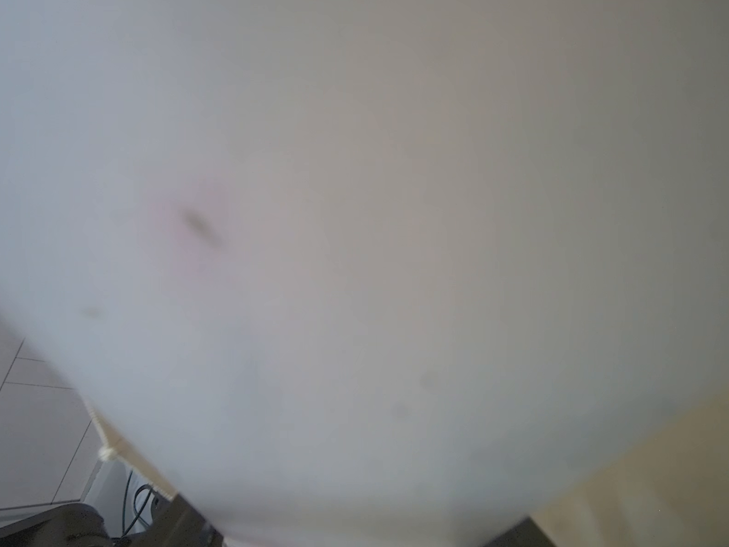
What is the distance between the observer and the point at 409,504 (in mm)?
60

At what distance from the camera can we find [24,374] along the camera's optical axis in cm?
41.2

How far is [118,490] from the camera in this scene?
1.423ft

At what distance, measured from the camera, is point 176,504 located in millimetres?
60

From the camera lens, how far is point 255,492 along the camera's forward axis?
0.073 m

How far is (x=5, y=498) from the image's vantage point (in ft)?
1.420

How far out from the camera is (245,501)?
0.069 meters

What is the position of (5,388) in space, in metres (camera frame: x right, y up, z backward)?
(-0.519, -0.153, -0.401)

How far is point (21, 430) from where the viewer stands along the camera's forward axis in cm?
42.6

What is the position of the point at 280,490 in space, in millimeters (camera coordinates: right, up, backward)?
(-16, -39, -57)

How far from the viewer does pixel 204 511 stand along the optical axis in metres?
0.059
